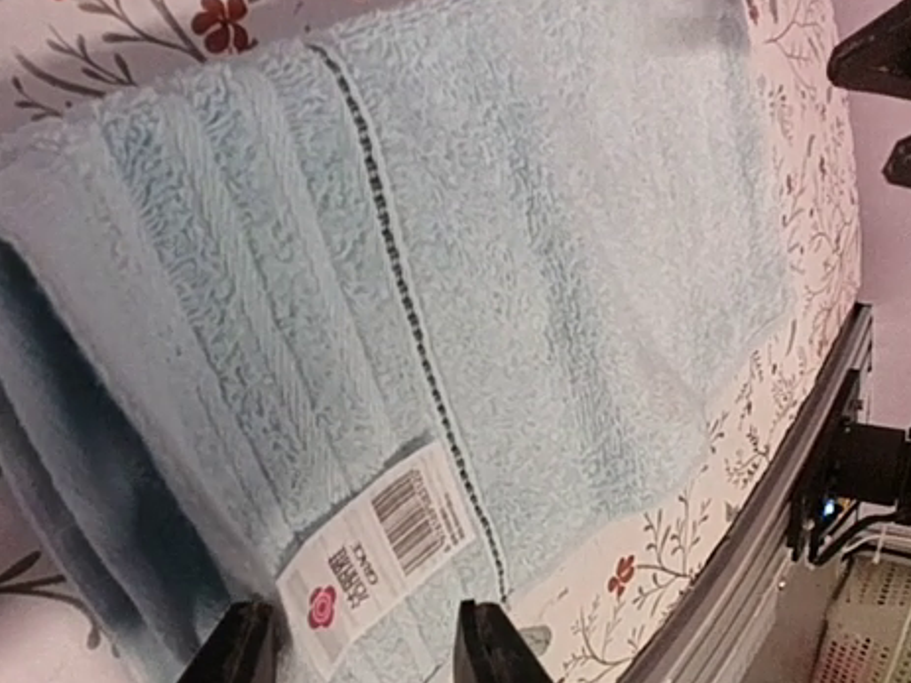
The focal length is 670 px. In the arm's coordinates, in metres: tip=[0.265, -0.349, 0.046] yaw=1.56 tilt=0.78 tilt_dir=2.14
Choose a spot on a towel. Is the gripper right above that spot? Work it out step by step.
Towel: pixel (463, 227)
Spot straight below the gripper: (277, 575)
Offset right in the image ≈ 0.045 m
Offset up in the image ≈ 0.062 m
Image right, in the arm's axes = (cos(yaw), sin(yaw)) = (cos(1.56), sin(1.56)) = (0.011, 1.000)
Image up, in the arm's axes = (-sin(yaw), cos(yaw)) = (-1.000, 0.011)
Move = offset right × image right + offset up × image up = 0.045 × (0.011, 1.000) + 0.062 × (-1.000, 0.011) = (-0.062, 0.046) m
Goal = tip + move = (0.265, -0.349) + (-0.062, 0.046) = (0.203, -0.303) m
Distance to move = √((-0.062)² + 0.046²) = 0.077 m
Lined up (within 0.02 m)? 0.077 ≥ 0.02, so no
